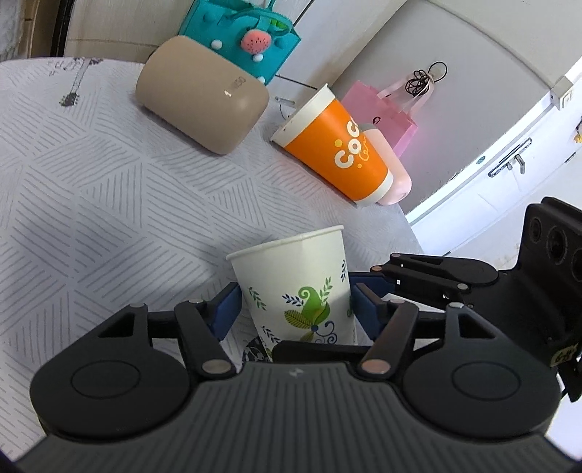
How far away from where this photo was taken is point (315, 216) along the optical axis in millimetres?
269

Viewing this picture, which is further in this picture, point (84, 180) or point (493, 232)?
point (493, 232)

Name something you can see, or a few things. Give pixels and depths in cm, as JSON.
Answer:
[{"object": "orange cup", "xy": [338, 153], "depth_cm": 27.3}, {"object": "white leaf-print cup", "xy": [295, 287], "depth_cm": 11.9}, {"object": "table", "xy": [109, 204], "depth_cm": 15.0}]

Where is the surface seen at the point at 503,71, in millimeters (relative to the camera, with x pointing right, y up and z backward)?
(649, 476, -545)

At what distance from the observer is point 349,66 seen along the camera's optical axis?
40.19 inches

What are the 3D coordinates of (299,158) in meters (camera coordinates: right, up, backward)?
(0.005, 0.075, -0.298)

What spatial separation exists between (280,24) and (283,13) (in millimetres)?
234

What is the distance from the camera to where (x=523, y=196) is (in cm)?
111.0

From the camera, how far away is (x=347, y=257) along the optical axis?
26.4 centimetres

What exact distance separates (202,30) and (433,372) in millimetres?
698

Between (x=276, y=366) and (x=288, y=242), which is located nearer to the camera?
(x=276, y=366)

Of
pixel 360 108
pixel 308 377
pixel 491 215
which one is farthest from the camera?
pixel 491 215

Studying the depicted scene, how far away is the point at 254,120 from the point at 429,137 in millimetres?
766

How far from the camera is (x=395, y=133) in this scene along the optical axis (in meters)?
0.79

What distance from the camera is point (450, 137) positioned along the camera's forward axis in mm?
721

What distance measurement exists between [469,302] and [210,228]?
0.18m

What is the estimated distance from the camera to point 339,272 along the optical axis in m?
0.13

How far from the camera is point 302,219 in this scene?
25.2 centimetres
